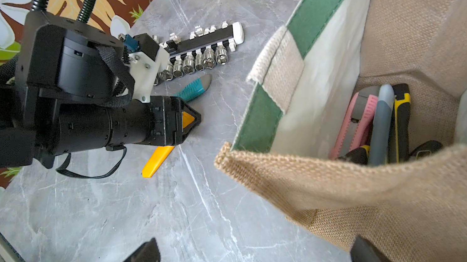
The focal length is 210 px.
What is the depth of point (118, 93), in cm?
23.0
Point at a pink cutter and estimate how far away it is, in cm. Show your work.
Location: (352, 138)
Opposite edges: (347, 153), (372, 86)
Span in pixels = √((372 - 347)² + (153 - 86)²) = 72 px
Physical span ≈ 9.8 cm
Depth = focal length · physical span / span in pixels = 210 · 9.8 / 72 = 28.6 cm
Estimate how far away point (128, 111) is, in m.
0.264
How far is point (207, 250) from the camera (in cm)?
29.9
